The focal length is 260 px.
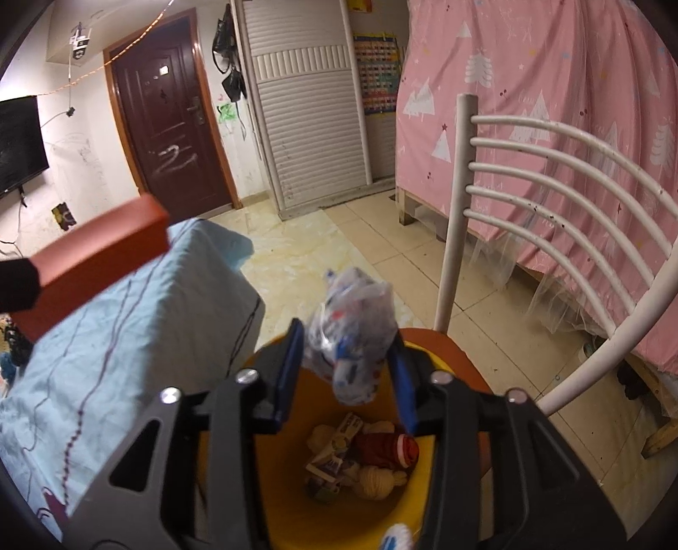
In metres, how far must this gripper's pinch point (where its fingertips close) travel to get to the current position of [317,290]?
1.156

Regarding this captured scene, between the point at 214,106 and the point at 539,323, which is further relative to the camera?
the point at 214,106

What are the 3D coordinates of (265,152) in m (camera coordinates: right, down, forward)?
(-0.521, -0.771, 1.580)

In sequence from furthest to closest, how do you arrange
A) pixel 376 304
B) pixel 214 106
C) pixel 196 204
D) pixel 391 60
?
1. pixel 196 204
2. pixel 214 106
3. pixel 391 60
4. pixel 376 304

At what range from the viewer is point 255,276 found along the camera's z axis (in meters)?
1.435

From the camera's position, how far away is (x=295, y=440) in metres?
0.325

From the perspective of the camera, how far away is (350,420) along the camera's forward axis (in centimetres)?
34.5

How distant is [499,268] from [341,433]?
94.2cm

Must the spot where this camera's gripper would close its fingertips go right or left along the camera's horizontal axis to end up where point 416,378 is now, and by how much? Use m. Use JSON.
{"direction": "right", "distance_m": 0.023}

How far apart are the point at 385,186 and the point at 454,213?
1817 millimetres

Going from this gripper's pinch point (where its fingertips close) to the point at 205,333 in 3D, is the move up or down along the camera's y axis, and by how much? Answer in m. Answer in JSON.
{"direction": "down", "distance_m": 0.024}

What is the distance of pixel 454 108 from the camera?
0.919 metres

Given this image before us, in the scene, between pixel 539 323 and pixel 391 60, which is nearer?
pixel 539 323

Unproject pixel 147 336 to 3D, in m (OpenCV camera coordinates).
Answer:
(-0.128, 0.046, 0.131)

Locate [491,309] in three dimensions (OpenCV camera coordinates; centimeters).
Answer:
(65.5, 18.9, 101.2)

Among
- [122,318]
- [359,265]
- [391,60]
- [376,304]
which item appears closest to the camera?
[376,304]

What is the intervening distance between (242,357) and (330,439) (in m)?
0.186

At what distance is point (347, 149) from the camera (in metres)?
1.801

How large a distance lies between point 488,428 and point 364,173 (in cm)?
206.0

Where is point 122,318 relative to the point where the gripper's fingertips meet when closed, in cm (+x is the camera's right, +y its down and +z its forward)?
(-17.0, 0.3, 1.3)

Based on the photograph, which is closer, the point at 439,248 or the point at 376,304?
the point at 376,304

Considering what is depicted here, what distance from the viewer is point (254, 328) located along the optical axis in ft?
1.072

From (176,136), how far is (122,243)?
95.58 inches

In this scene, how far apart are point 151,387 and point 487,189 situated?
0.416 metres

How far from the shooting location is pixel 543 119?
0.609m

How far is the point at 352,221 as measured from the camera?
1.752 m

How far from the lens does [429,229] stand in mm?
1553
